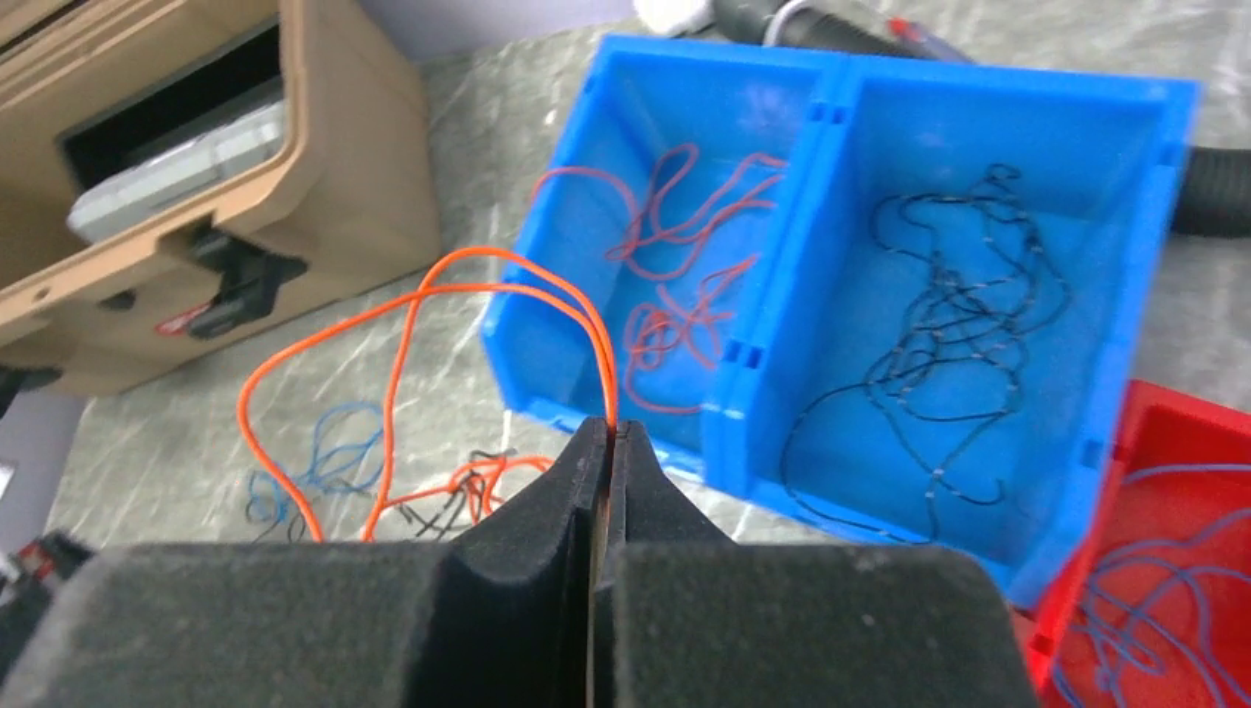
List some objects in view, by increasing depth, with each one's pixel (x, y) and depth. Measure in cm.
red plastic bin: [1160, 425]; 28.6 cm
blue cord: [1114, 648]; 31.4 cm
blue plastic bin: [1002, 465]; 35.3 cm
black cord: [953, 319]; 38.2 cm
tan plastic case: [348, 195]; 42.4 cm
blue plastic bin: [640, 99]; 42.6 cm
blue cord: [325, 474]; 52.2 cm

